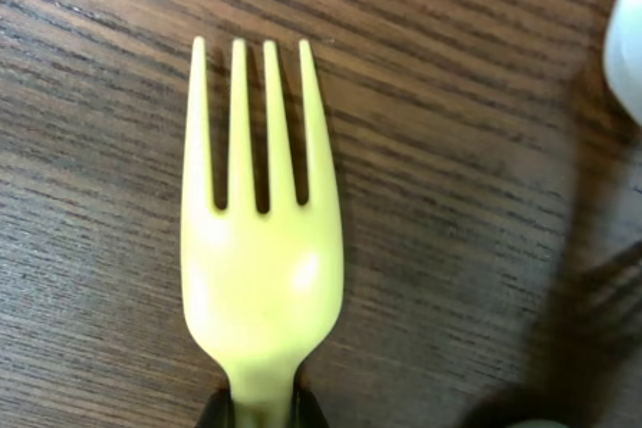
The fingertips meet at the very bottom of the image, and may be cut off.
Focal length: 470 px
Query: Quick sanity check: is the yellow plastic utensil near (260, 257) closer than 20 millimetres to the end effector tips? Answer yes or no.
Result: No.
